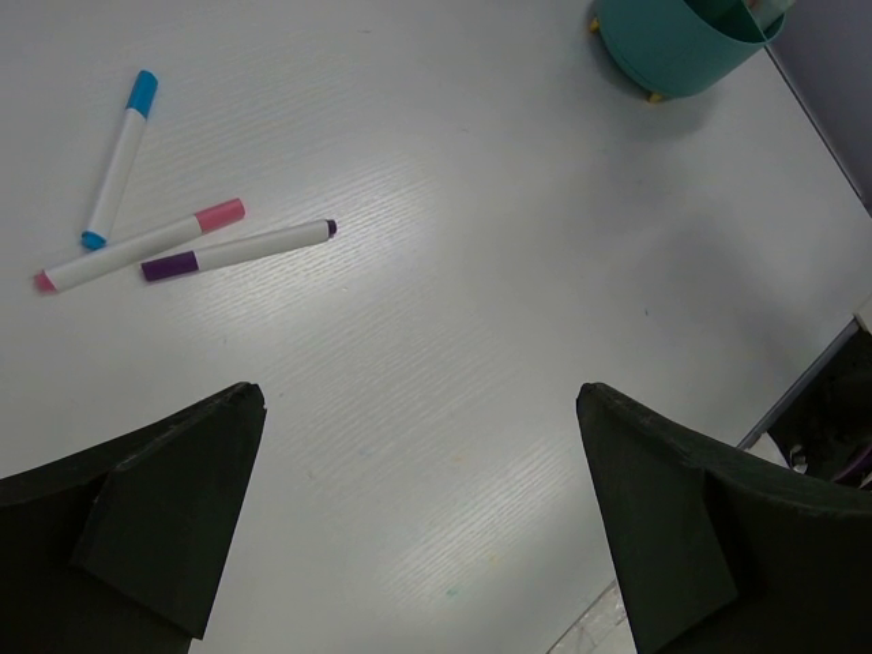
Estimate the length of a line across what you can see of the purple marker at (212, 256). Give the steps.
Real size ~ 12.0 cm
Opposite edges: (143, 273), (336, 228)
Apparent size = sqrt((336 - 143)**2 + (273 - 228)**2) = 198 px
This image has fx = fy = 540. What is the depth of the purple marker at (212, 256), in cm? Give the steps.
Distance = focal length * real size / apparent size = 540 * 12.0 / 198 = 32.7 cm
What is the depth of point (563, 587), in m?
0.37
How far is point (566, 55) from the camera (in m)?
0.49
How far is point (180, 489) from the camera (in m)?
0.10
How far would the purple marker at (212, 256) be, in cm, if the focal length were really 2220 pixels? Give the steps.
Distance = focal length * real size / apparent size = 2220 * 12.0 / 198 = 134.5 cm
